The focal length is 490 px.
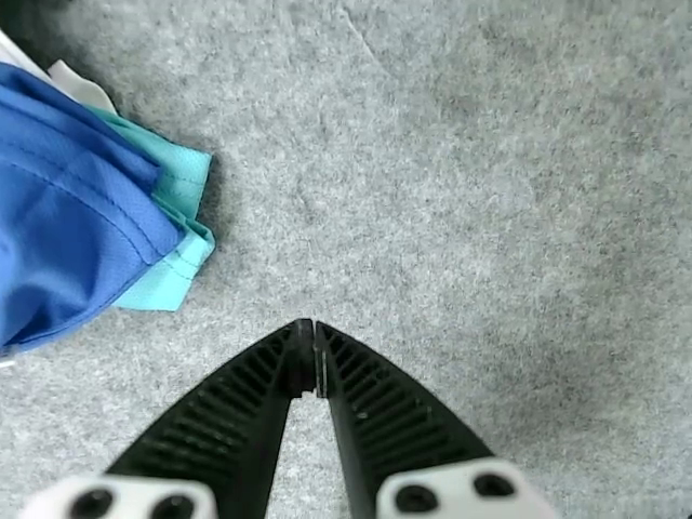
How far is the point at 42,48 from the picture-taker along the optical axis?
0.620ft

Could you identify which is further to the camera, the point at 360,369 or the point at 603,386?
the point at 603,386

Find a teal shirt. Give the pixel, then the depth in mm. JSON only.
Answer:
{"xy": [164, 287], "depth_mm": 202}

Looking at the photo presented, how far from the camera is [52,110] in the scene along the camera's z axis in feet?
0.544

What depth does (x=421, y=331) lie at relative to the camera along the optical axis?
0.224m

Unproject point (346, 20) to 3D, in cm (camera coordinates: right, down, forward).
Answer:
(0.5, -8.6, 18.3)

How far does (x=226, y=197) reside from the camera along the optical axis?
0.673 feet

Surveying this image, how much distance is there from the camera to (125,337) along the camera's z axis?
0.228 m

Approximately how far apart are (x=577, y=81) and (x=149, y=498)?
195 mm

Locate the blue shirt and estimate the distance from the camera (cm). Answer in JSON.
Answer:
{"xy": [65, 239], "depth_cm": 17.0}

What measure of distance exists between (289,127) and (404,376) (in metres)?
0.123

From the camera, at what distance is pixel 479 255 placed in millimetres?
211

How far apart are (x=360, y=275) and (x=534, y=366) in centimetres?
9.2

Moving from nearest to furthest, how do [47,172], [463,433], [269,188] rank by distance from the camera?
1. [463,433]
2. [47,172]
3. [269,188]

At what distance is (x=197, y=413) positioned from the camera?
9.4 centimetres

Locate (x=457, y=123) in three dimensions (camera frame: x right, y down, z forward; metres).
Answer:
(0.049, -0.051, 0.194)

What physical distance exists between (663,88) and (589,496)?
198mm

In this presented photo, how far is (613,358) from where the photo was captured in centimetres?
22.6

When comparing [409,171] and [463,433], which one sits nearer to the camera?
[463,433]
